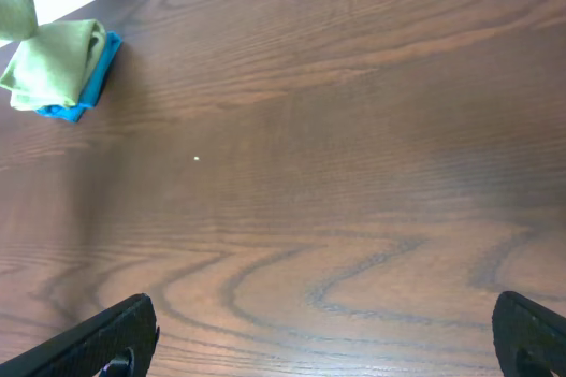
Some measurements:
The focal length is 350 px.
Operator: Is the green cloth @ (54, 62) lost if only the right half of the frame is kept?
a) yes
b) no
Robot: a
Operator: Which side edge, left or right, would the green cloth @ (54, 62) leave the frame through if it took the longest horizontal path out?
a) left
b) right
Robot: b
